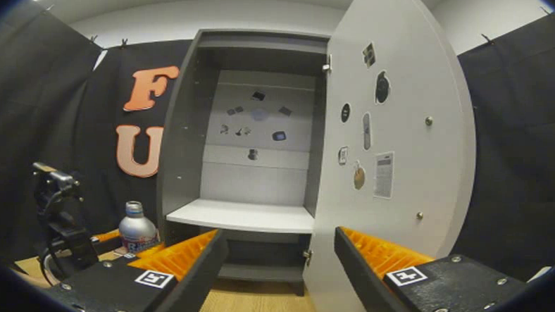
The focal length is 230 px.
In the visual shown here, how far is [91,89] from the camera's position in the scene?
3.164 feet

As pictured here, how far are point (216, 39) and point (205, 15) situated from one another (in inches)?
54.66

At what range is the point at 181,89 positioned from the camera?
0.517 meters

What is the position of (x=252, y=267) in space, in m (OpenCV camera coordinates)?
(-0.083, 0.425, 0.666)

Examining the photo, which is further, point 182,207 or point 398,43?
point 182,207

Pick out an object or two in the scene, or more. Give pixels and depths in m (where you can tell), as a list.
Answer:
- cabinet (249, 132): 0.804 m
- bottle (138, 229)

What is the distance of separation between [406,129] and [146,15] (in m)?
2.402

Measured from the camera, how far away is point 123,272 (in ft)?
0.229

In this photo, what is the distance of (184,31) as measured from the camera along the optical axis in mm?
1448

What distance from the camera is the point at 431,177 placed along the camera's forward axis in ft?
0.480

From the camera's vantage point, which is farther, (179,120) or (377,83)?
(179,120)

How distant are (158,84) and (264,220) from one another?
96.8 centimetres

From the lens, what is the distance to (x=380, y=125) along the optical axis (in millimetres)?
245

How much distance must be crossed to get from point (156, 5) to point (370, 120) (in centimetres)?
243.1

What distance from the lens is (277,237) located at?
34.47 inches

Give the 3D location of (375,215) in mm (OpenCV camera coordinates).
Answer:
(112, 78, 233)

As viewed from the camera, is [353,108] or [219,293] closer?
[353,108]

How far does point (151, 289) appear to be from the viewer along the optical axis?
0.208 ft
